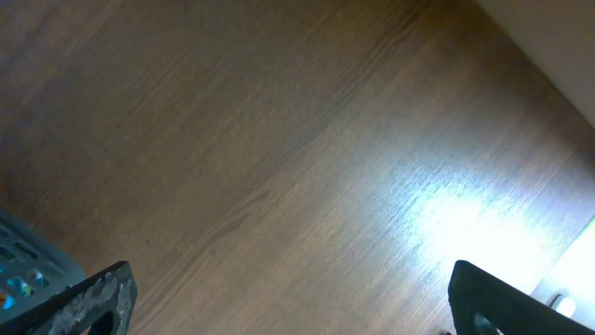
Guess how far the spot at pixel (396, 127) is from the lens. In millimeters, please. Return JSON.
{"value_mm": 391}
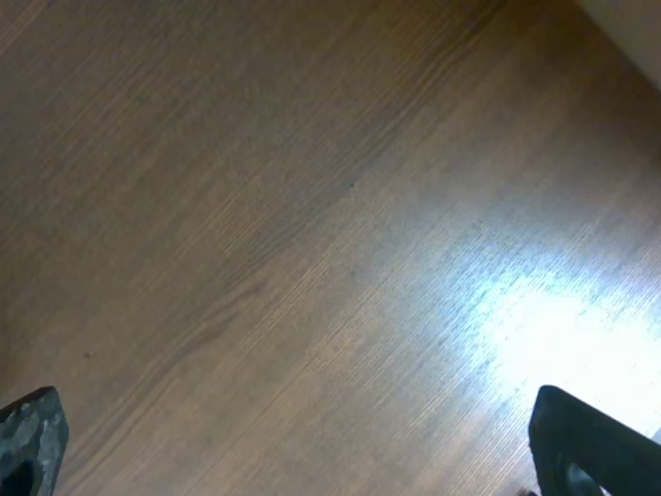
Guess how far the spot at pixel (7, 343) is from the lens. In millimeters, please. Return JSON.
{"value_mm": 339}
